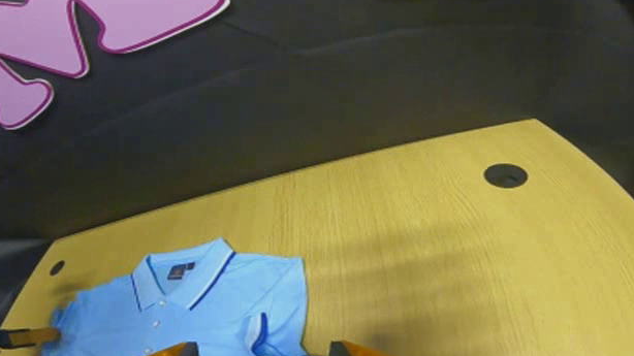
the surface at 147,162 distance from viewpoint (meters) = 0.482
the surface at 257,352 depth (meters) = 0.283
depth offset the surface at 433,72 relative to the surface at 275,322 (meters) = 0.116
depth to the surface at 326,331 (meters) = 0.299
